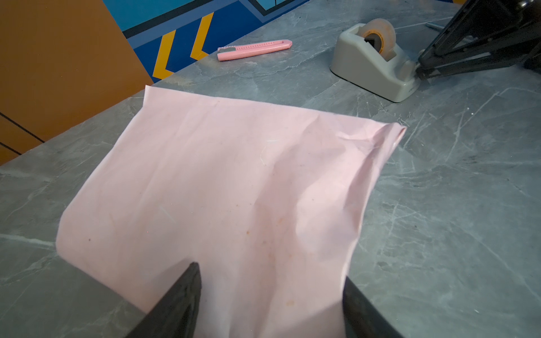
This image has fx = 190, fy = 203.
what in-plane offset gets the end effector aligned with the paper seen at (228, 181) in the wrist cam view
0.022 metres to the left, 0.024 metres up.

What is the projected distance from the fingertips to the paper seen at (228, 181) along the approach direction?
About 0.045 metres.

